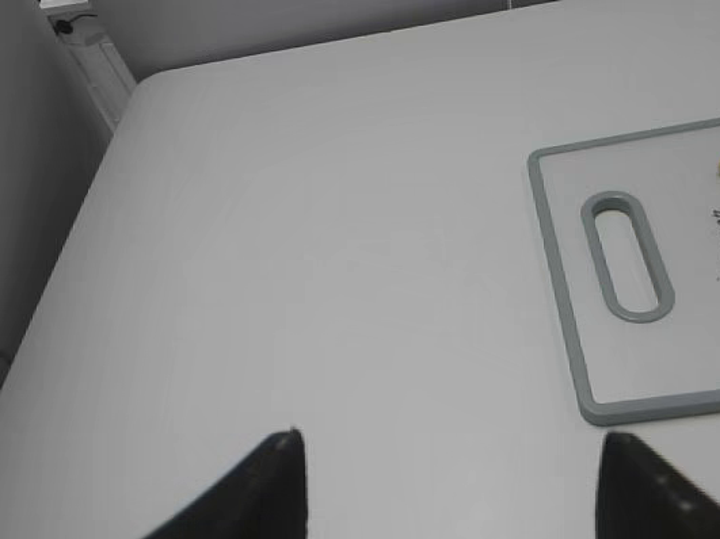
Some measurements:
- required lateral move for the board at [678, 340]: right
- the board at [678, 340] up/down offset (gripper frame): down 0.079 meters
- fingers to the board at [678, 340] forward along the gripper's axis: 0.247 meters
